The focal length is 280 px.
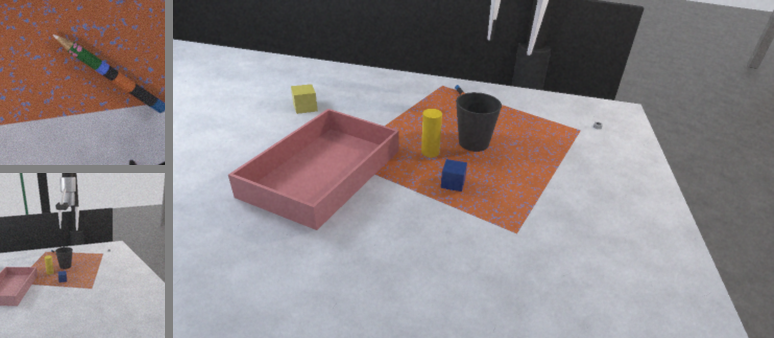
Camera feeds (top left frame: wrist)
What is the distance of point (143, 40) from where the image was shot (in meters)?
0.265

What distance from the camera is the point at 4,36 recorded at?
24.0cm

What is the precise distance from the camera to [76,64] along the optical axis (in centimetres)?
25.8

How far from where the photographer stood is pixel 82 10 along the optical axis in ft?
0.814

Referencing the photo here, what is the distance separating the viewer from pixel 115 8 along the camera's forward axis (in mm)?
254

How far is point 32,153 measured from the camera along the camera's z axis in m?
0.269

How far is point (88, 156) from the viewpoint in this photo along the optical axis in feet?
0.920

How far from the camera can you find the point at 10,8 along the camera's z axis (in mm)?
236

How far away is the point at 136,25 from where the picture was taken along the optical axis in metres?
0.260

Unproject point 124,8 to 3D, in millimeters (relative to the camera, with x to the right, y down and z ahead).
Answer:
(35, -65, 255)
